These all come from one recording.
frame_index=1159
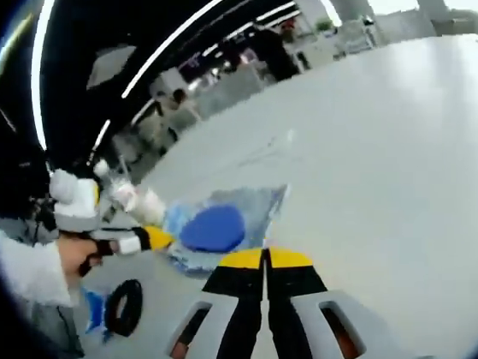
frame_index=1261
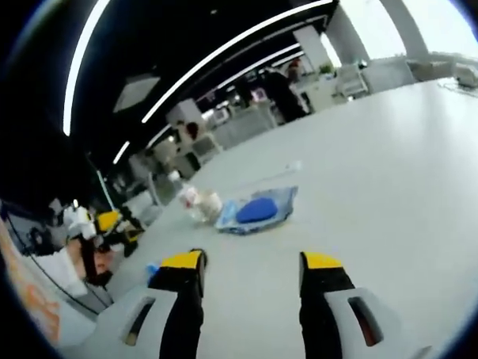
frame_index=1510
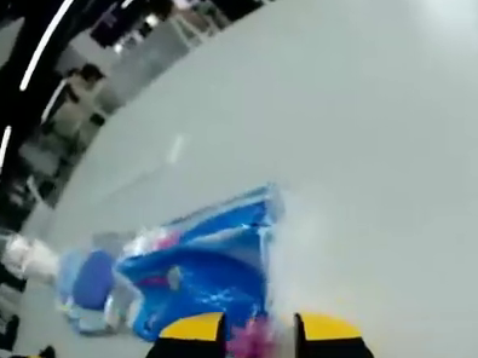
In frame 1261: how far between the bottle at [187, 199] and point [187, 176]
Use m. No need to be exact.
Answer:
4.3 meters
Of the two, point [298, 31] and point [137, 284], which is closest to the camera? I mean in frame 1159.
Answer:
Point [137, 284]
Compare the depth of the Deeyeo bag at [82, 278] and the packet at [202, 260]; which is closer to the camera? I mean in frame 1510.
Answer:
The packet
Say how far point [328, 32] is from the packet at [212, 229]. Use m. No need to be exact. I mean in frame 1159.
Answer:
3.5 meters
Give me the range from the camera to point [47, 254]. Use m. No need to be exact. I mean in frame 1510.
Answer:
0.3 meters
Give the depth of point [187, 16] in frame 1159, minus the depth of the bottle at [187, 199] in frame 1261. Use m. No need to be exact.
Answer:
2.1 meters
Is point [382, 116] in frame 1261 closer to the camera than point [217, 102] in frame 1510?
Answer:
No
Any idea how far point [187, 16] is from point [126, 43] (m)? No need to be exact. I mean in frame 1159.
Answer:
1.4 meters
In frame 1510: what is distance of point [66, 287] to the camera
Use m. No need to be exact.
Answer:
0.3 meters
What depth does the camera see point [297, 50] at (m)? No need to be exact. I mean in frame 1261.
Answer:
4.0 meters
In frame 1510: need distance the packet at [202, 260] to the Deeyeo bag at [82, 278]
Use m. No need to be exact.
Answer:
0.2 meters
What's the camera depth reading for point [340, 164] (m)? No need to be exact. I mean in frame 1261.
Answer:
0.4 meters
